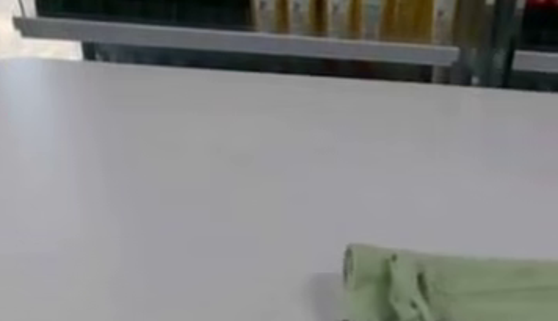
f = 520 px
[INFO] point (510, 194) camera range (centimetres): 36
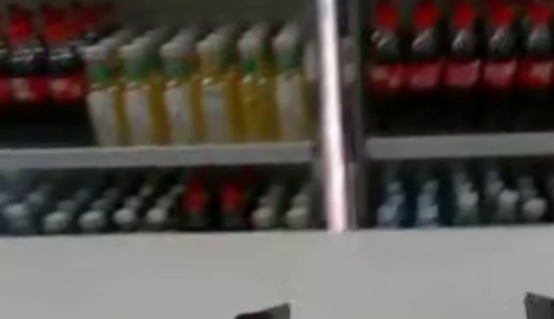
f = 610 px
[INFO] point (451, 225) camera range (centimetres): 119
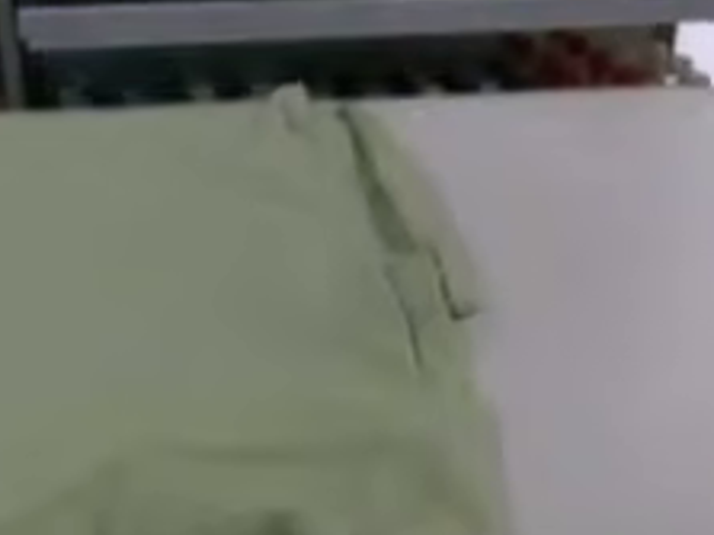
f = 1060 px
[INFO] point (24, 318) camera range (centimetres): 40
